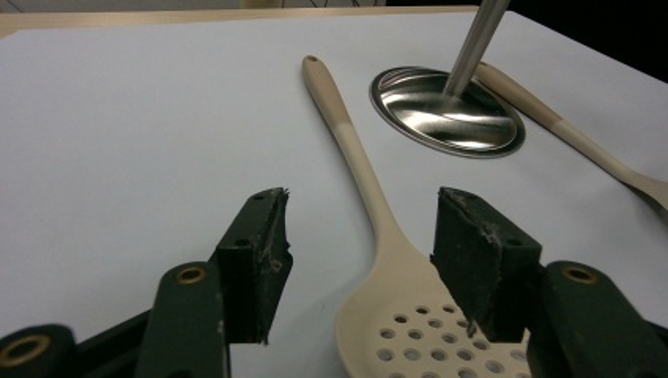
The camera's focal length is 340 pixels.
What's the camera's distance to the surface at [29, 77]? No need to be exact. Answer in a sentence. From the lens, the surface at [29, 77] is about 10 in away.
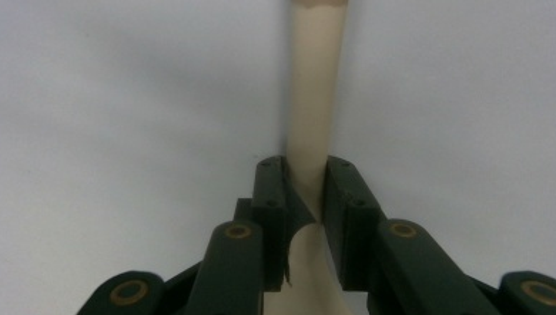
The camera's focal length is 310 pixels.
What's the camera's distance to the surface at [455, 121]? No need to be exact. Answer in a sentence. From the lens, the surface at [455, 121] is about 4 in away.
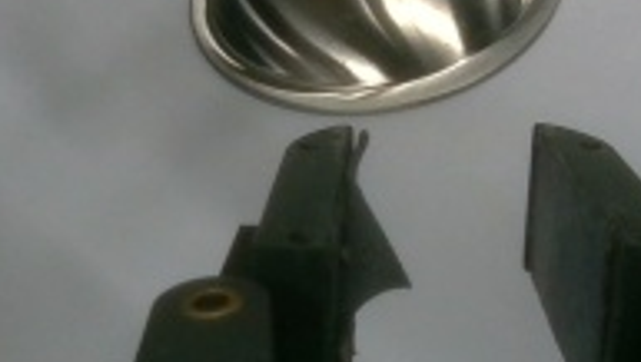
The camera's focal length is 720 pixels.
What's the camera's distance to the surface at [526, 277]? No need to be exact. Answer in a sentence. From the lens, the surface at [526, 277] is about 8 in away.
